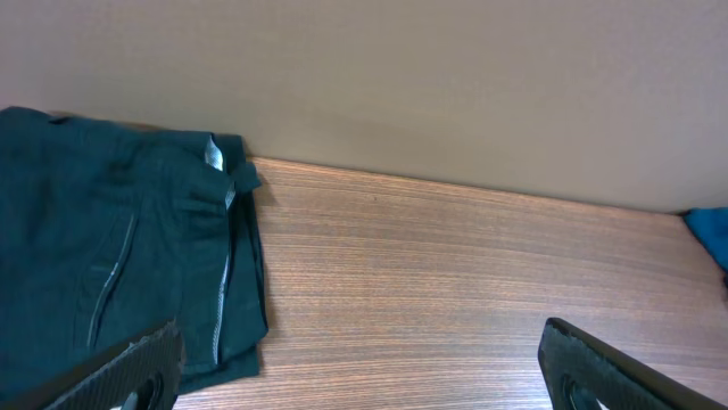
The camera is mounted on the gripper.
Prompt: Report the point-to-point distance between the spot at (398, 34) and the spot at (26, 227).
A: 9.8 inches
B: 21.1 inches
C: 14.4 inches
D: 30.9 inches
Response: C

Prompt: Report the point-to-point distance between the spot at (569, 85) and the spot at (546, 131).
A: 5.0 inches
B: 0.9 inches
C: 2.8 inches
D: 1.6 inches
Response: C

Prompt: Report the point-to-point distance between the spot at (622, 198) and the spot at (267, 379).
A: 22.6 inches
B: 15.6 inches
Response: A

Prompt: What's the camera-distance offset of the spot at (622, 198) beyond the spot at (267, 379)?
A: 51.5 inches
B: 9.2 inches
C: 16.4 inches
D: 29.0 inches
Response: B

